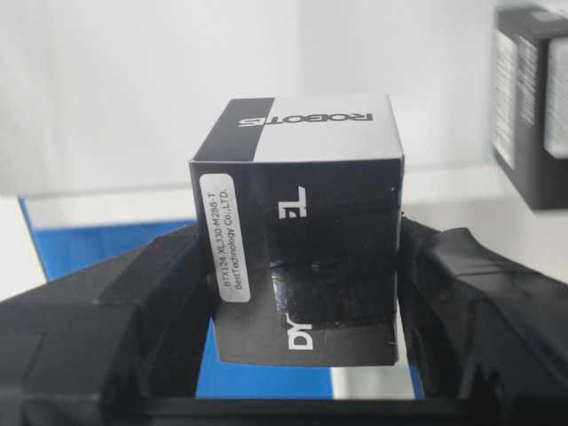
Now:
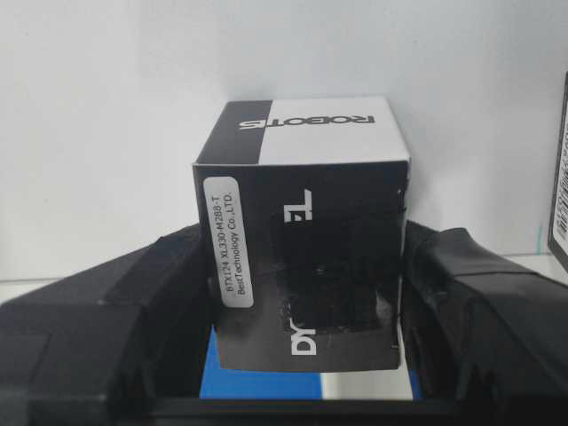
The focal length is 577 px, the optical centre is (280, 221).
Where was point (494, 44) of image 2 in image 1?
out of view
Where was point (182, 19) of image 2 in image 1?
out of view
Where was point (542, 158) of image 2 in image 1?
[483, 83]
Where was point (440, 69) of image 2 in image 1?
[401, 14]
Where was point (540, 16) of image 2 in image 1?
out of view
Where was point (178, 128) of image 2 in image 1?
[202, 64]
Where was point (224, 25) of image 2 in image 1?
out of view
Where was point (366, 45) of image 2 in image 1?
out of view
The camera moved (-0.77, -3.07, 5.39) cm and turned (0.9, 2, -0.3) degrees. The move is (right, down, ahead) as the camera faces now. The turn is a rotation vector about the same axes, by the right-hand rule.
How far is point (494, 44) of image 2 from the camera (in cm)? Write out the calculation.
In image 1: out of view, so can't triangulate
Depth ~ 16.1 cm
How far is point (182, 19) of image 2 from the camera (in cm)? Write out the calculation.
In image 1: out of view, so can't triangulate
Depth ~ 16.1 cm
